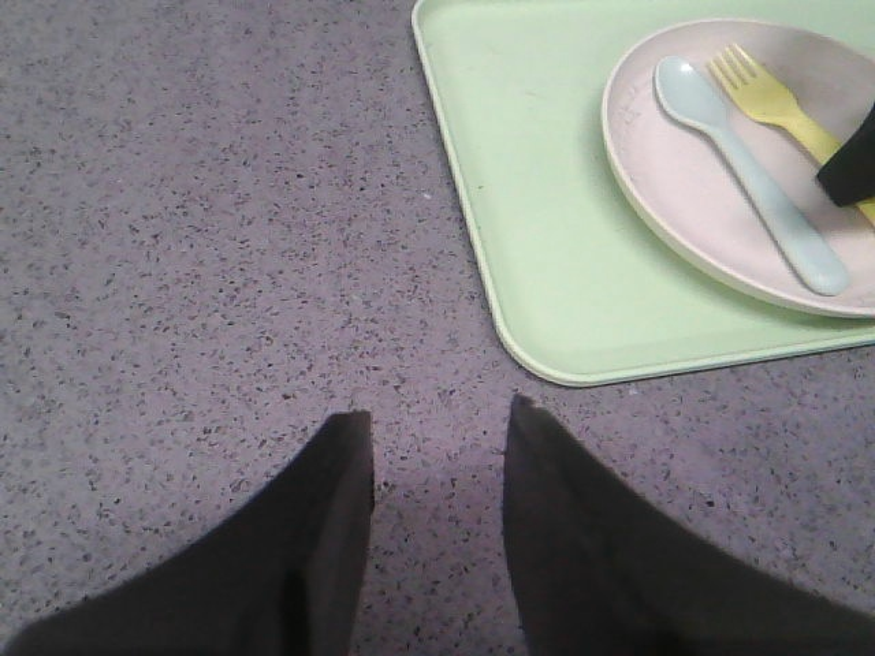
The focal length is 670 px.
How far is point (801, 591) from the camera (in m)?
0.067
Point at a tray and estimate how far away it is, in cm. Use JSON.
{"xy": [594, 301], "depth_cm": 30.7}
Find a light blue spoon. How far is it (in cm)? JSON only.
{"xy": [691, 101], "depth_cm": 37.0}
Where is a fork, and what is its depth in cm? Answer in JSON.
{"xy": [755, 89], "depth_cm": 39.0}
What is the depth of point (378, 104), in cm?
36.6
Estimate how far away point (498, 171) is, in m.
0.345
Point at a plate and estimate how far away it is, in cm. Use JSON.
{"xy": [673, 176], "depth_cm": 35.0}
